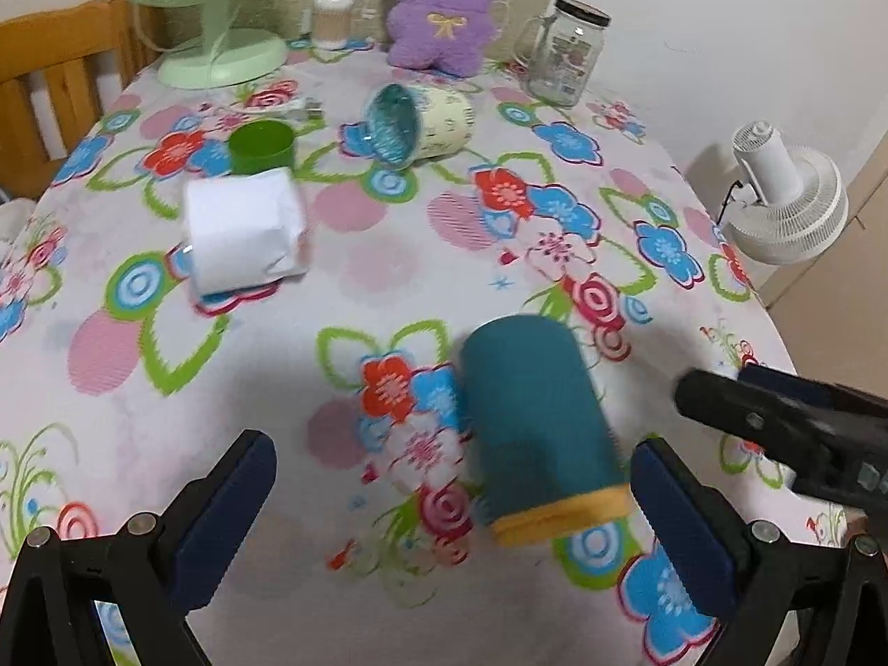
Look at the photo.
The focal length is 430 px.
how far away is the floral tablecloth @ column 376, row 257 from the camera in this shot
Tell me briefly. Estimated at 28.0 centimetres.
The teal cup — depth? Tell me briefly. Depth: 17.8 centimetres.
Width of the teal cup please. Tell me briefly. Somewhere near 6.2 centimetres.
